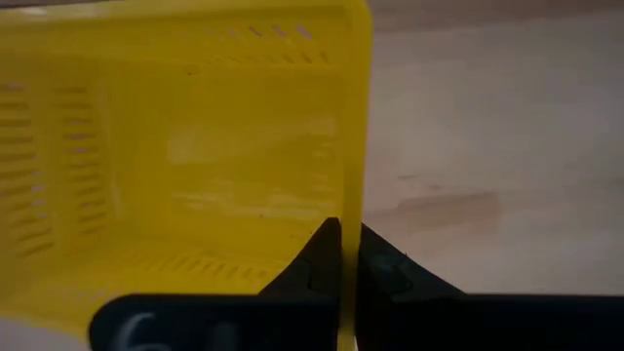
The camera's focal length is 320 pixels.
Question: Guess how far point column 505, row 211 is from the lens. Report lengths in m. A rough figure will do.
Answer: Roughly 0.23 m from the viewpoint.

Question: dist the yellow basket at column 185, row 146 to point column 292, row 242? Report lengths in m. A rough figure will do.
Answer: About 0.09 m.

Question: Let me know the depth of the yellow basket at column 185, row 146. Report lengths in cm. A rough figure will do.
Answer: The depth is 20 cm.

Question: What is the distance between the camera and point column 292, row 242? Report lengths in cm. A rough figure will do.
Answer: I'd estimate 20 cm.

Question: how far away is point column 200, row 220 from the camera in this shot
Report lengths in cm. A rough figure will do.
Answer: Point column 200, row 220 sits about 21 cm away.

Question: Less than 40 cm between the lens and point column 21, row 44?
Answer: yes

